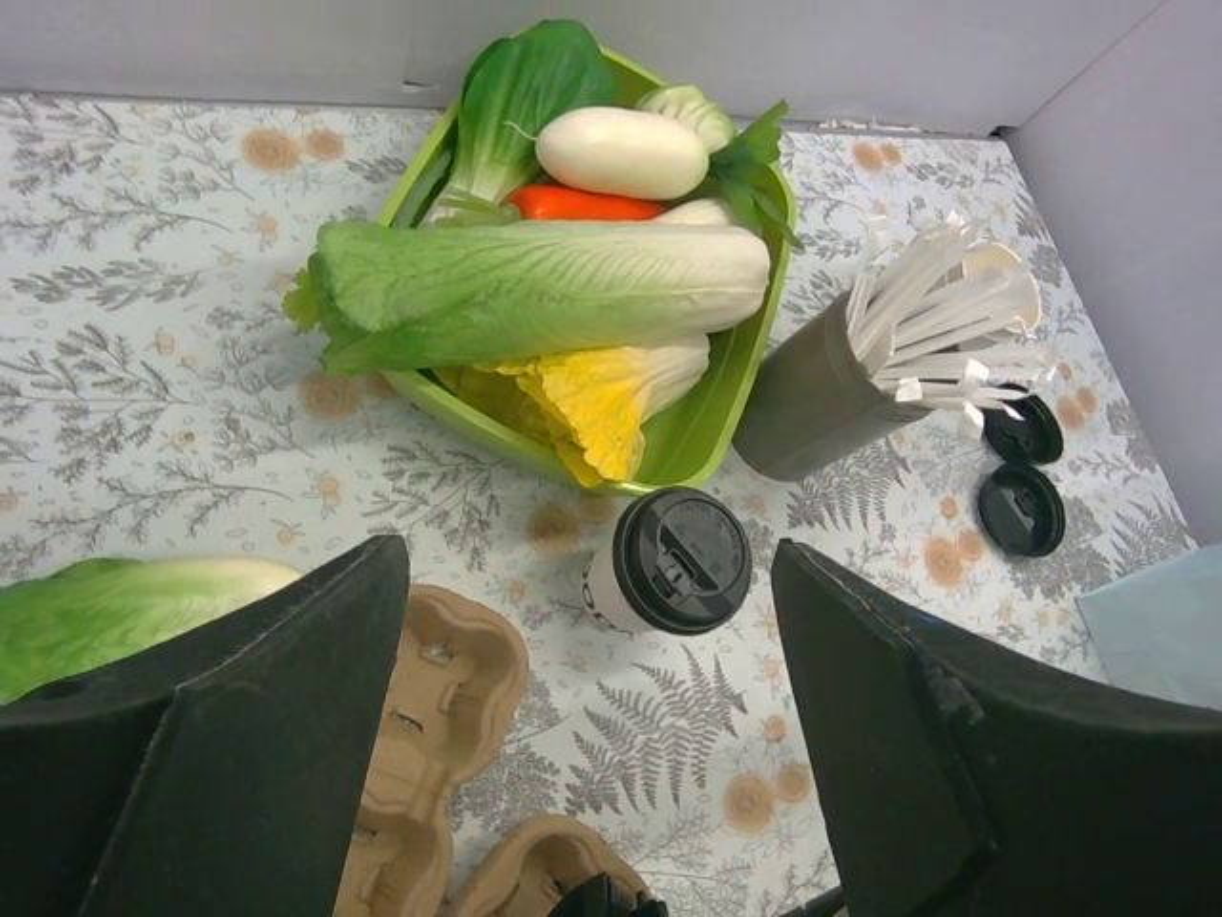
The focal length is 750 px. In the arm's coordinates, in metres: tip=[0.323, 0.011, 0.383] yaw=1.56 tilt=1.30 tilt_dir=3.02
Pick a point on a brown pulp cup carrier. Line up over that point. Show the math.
Brown pulp cup carrier: at (455, 688)
Where the gripper would land: (380, 705)
Gap right in the picture ≈ 0.044 m
Gap up in the picture ≈ 0.011 m
Picture right, in the arm's axes = (cos(yaw), sin(yaw)) = (cos(1.56), sin(1.56)) = (0.011, 1.000)
Picture up, in the arm's axes = (-sin(yaw), cos(yaw)) = (-1.000, 0.011)
Move = gap right × picture right + gap up × picture up = 0.044 × (0.011, 1.000) + 0.011 × (-1.000, 0.011) = (-0.011, 0.044) m
Target = tip + move = (0.323, 0.011) + (-0.011, 0.044) = (0.312, 0.055) m
Length of the move = √((-0.011)² + 0.044²) = 0.045 m
Lined up to begin with (within 0.02 m)? 0.045 ≥ 0.02, so no
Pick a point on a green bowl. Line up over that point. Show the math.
Green bowl: at (690, 434)
Where the gripper would land: (380, 705)
Gap right in the picture ≈ 0.204 m
Gap up in the picture ≈ 0.203 m
Picture right, in the arm's axes = (cos(yaw), sin(yaw)) = (cos(1.56), sin(1.56)) = (0.011, 1.000)
Picture up, in the arm's axes = (-sin(yaw), cos(yaw)) = (-1.000, 0.011)
Move = gap right × picture right + gap up × picture up = 0.204 × (0.011, 1.000) + 0.203 × (-1.000, 0.011) = (-0.201, 0.206) m
Target = tip + move = (0.323, 0.011) + (-0.201, 0.206) = (0.122, 0.217) m
Length of the move = √((-0.201)² + 0.206²) = 0.288 m
Lined up to begin with (within 0.02 m)? 0.288 ≥ 0.02, so no
